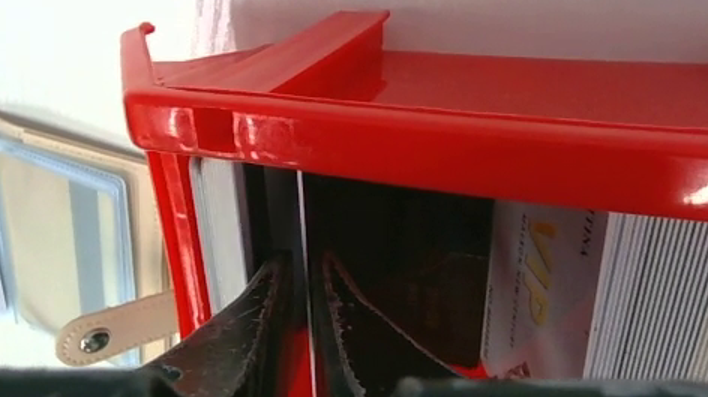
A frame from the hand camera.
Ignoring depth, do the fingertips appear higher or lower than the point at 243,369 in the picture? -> Higher.
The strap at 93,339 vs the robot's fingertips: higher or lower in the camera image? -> Lower.
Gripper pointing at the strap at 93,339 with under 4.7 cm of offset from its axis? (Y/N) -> N.
